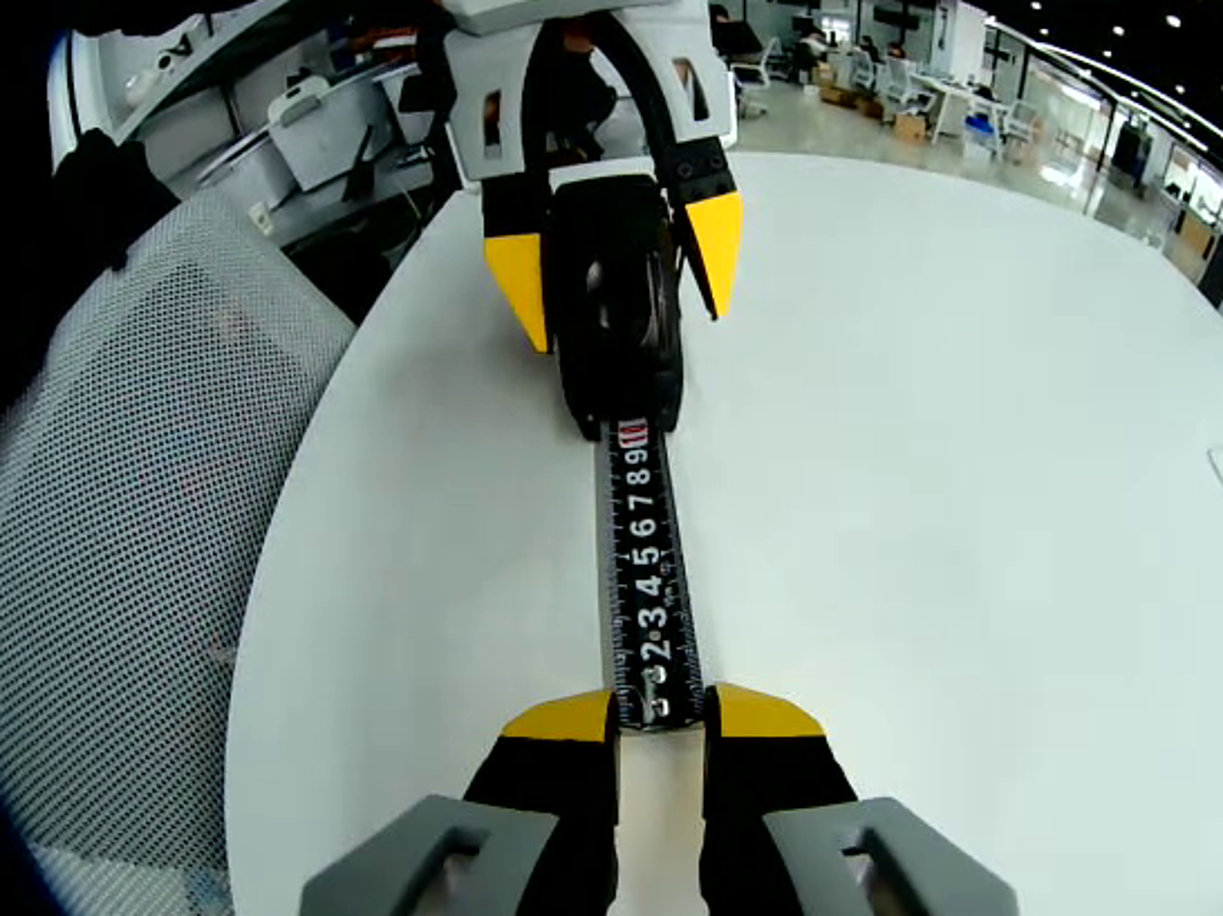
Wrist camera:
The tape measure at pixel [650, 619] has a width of 0.023 m.
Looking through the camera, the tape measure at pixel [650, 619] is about 0.128 m away.
